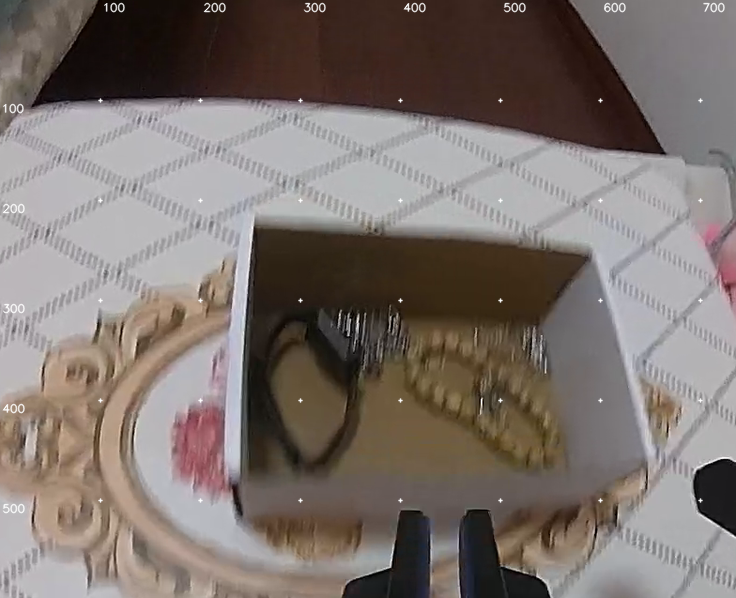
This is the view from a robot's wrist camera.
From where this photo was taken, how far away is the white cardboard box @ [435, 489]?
0.214 m.
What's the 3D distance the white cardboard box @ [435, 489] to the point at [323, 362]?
0.105 m.
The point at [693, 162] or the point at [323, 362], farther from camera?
The point at [693, 162].
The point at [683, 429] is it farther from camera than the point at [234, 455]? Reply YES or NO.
YES.
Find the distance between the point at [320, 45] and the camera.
1.228 m.
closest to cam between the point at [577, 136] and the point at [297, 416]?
The point at [297, 416].
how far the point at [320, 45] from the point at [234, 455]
1.215 m.
